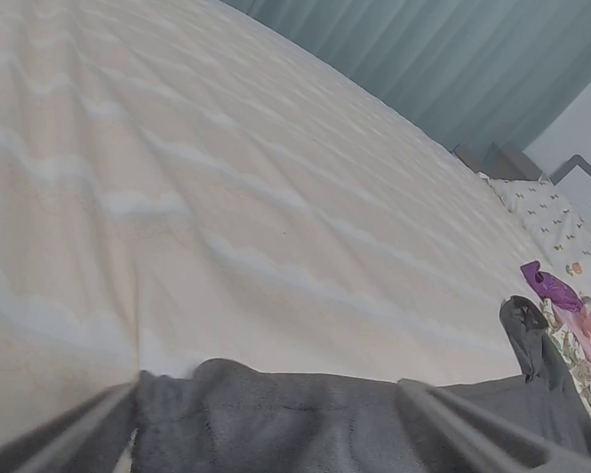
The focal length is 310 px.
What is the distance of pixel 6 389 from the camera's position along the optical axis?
0.07 m

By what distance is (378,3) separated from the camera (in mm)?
1089

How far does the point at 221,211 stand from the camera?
190 mm

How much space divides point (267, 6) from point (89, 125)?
4.062 feet

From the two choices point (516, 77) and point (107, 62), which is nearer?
point (107, 62)

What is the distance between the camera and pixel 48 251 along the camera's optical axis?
10.9 centimetres

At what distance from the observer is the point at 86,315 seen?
104mm

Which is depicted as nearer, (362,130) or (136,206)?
(136,206)

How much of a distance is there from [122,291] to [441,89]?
1.65 metres

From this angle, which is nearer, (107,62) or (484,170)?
(107,62)

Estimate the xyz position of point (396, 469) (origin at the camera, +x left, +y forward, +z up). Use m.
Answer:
(-0.049, 0.124, -0.108)

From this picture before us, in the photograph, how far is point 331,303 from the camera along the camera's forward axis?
19.3 cm

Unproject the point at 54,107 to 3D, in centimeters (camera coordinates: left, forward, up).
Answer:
(15.5, 16.0, 8.4)

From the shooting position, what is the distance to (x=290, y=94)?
1.474ft

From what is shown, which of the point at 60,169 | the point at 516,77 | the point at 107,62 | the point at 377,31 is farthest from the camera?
the point at 516,77

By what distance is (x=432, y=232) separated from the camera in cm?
40.4

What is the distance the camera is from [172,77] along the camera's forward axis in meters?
0.27

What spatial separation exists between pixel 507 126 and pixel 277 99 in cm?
171.6

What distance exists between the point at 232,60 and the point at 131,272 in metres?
0.39

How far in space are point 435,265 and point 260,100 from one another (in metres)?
0.28

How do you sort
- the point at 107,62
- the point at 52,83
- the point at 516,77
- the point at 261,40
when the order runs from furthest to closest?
the point at 516,77, the point at 261,40, the point at 107,62, the point at 52,83

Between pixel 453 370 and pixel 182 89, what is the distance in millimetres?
339

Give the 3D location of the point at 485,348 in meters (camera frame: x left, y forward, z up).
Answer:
(-0.195, 0.286, -0.113)
